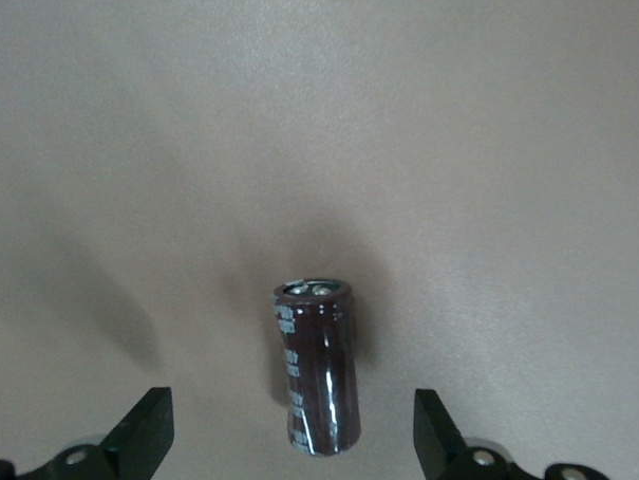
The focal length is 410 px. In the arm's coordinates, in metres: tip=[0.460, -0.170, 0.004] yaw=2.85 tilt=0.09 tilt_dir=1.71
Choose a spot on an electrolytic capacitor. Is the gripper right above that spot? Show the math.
Electrolytic capacitor: pixel (316, 363)
Where the gripper would land: (293, 411)
Offset right in the image ≈ 0.008 m
Offset up in the image ≈ 0.028 m
Image right, in the arm's axes = (cos(yaw), sin(yaw)) = (cos(2.85), sin(2.85)) = (-0.958, 0.287)
Image up, in the arm's axes = (-sin(yaw), cos(yaw)) = (-0.287, -0.958)
Move = offset right × image right + offset up × image up = 0.008 × (-0.958, 0.287) + 0.028 × (-0.287, -0.958) = (-0.016, -0.025) m
New position = tip + move = (0.460, -0.170) + (-0.016, -0.025) = (0.444, -0.195) m
Distance to move = √((-0.016)² + (-0.025)²) = 0.030 m
Lined up (within 0.02 m)? 0.030 ≥ 0.02, so no
